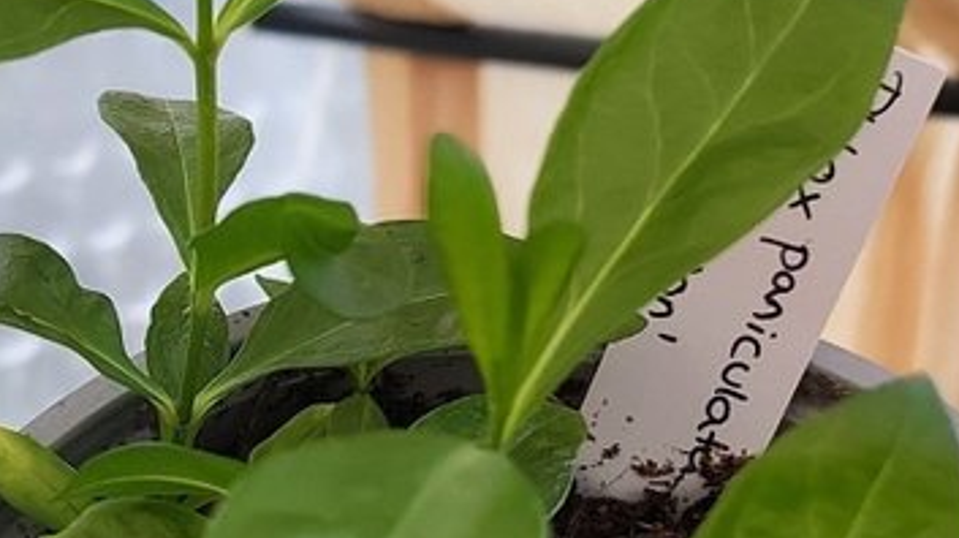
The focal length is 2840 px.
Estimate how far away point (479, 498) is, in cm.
18.7
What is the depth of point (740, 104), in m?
0.218
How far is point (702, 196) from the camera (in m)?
0.217
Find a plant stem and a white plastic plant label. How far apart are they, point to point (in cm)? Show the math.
Plant stem: at (205, 172), depth: about 24.2 cm
White plastic plant label: at (748, 316), depth: about 27.4 cm
Gap in the image plane: about 5.0 cm
Depth gap = 27.4 - 24.2 = 3.2 cm
Total distance = sqrt(gap in the image plane^2 + depth gap^2) = sqrt(5.0^2 + 3.2^2) = 5.9 cm
